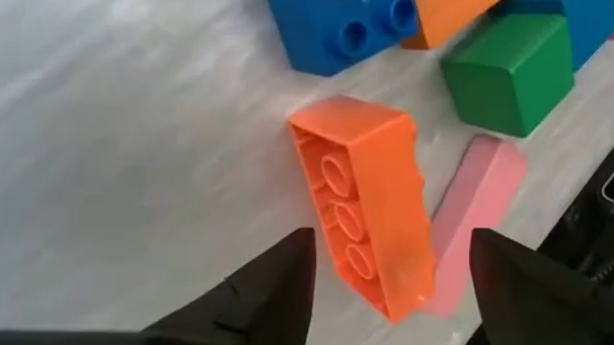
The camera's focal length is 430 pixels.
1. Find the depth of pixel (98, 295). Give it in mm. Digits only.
116
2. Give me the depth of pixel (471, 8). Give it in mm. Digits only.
130
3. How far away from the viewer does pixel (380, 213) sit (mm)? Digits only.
114
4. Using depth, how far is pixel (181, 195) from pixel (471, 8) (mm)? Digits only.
104
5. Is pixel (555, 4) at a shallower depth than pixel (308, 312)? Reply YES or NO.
NO
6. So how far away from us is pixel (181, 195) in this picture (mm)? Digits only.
118
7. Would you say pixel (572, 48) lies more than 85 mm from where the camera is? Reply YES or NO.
YES
